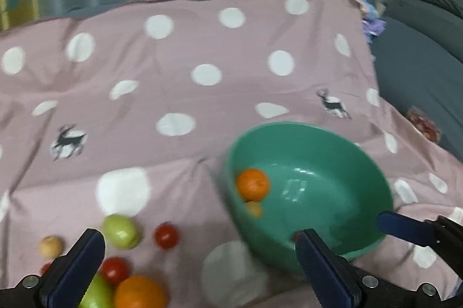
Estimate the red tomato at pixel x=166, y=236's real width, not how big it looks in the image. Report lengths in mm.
I'd put it at 29mm.
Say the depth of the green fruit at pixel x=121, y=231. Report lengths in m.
About 0.238m from the camera.
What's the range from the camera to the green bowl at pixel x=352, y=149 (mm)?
It's 284mm away.
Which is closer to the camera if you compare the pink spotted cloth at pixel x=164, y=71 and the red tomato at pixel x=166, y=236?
The red tomato sits closer.
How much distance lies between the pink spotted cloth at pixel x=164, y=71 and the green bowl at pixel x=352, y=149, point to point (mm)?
roughly 439mm
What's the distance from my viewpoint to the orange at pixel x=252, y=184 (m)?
Around 0.285m.
